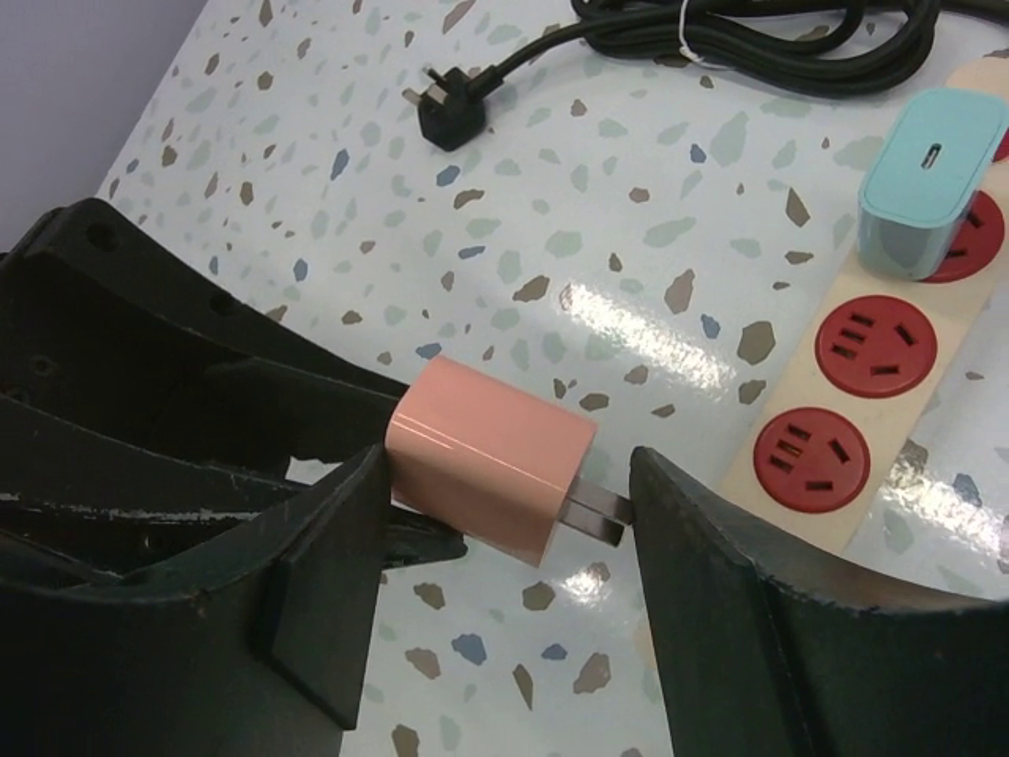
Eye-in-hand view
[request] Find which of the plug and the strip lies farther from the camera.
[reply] the strip
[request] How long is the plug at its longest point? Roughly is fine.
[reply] 60 mm
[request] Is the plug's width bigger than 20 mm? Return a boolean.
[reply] true
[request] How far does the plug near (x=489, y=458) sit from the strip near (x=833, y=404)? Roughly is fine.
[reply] 139 mm
